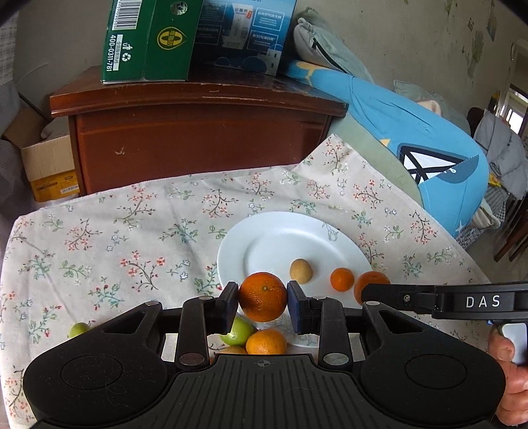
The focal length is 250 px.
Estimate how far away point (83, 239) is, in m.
0.257
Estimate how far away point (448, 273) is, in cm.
31.8
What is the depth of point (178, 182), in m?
0.368
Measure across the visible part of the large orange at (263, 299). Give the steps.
Physical size ≈ 3.1 cm
Opposite edges: (263, 272), (263, 322)
Size in pixels = 322 - 272 = 50 px
